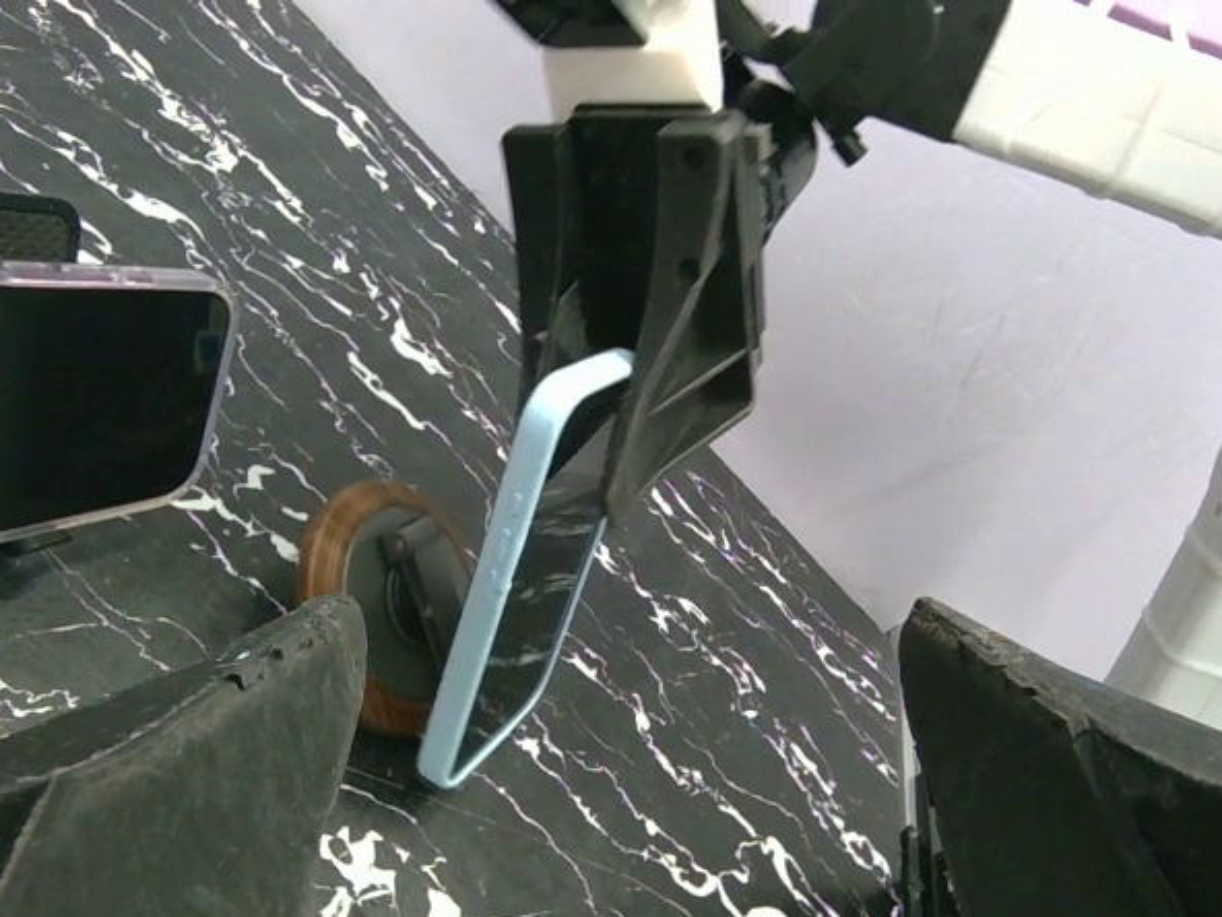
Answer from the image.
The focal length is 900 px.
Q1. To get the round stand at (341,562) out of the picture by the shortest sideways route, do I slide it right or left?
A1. left

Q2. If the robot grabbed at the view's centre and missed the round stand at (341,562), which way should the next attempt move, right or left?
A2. left

